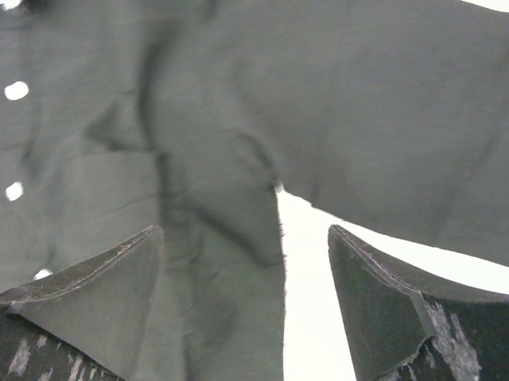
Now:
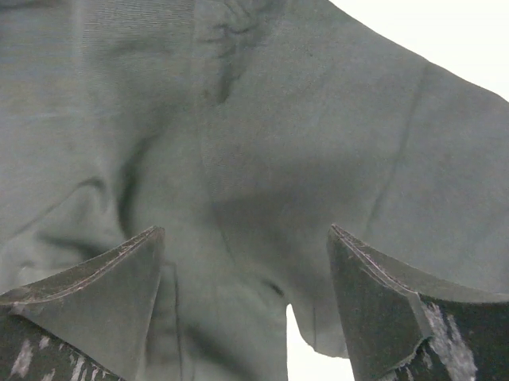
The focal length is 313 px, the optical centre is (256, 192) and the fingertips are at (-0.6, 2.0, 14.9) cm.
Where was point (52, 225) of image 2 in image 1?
[91, 126]
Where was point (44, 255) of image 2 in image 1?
[83, 150]
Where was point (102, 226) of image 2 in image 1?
[126, 126]
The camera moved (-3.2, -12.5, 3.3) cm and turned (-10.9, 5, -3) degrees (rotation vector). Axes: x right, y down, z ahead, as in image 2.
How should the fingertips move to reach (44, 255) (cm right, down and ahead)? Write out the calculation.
Same point in image 1: (83, 150)
Lens distortion: small
Without the rotation = (83, 150) rotated by (10.9, -5, 3) degrees = (40, 72)
Disparity in y = 72 - 255 = -183 px
Pixels from centre = 72 - 192 = -120 px
Depth = (focal length * move down - pixels from centre * move ahead) / disparity = (313 * (-12.5) - (-120) * 3.3) / (-183) = (-3912.5 - (-396)) / (-183) = -3516.5 / (-183) = 19.2 cm
Right of the camera ~ -13.2 cm
Down from the camera ~ 4.0 cm
Offset = (right, down, depth) - fingertips = (-13.2, 4.0, 19.2) - (-0.6, 2.0, 14.9) = (-12.6, 2.0, 4.3) cm
Between the fingers? no
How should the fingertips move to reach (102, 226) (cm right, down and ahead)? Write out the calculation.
Same point in image 1: (126, 126)
Lens distortion: small
Without the rotation = (126, 126) rotated by (10.9, -5, 3) degrees = (88, 47)
Disparity in y = 47 - 226 = -179 px
Pixels from centre = 47 - 192 = -145 px
Depth = (focal length * move down - pixels from centre * move ahead) / disparity = (313 * (-12.5) - (-145) * 3.3) / (-179) = (-3912.5 - (-478.5)) / (-179) = -3434 / (-179) = 19.2 cm
Right of the camera = (x - centre x) * depth / focal length = (102 - 256) * 19.2 / 313 = -9.4 cm
Down from the camera = (y - centre y) * depth / focal length = (226 - 192) * 19.2 / 313 = 2.1 cm
Offset = (right, down, depth) - fingertips = (-9.4, 2.1, 19.2) - (-0.6, 2.0, 14.9) = (-8.8, 0.1, 4.3) cm
Between the fingers? no
